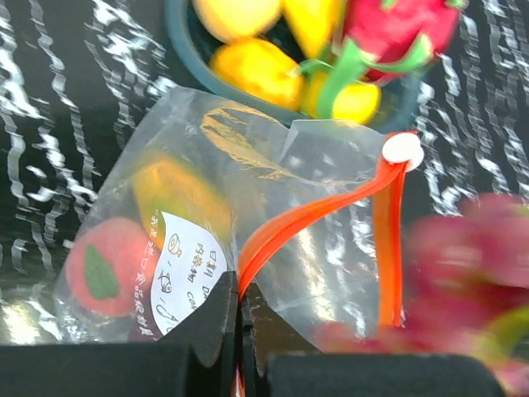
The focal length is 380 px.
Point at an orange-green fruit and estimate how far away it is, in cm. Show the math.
Pixel: (251, 65)
Opposite edges: (219, 49), (303, 88)
Apparent span = sqrt((303 - 219)^2 + (88 - 49)^2) = 93 px
Physical span: about 8.5 cm
Depth = focal length * physical span / apparent span = 380 * 8.5 / 93 = 34.7 cm
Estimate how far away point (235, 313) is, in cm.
10.3
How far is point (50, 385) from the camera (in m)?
0.03
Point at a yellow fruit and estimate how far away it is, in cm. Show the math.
Pixel: (232, 18)
Opposite edges: (199, 18), (278, 18)
Apparent span = 278 - 199 = 79 px
Physical span: about 7.4 cm
Depth = focal length * physical span / apparent span = 380 * 7.4 / 79 = 35.6 cm
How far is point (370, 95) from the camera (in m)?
0.36
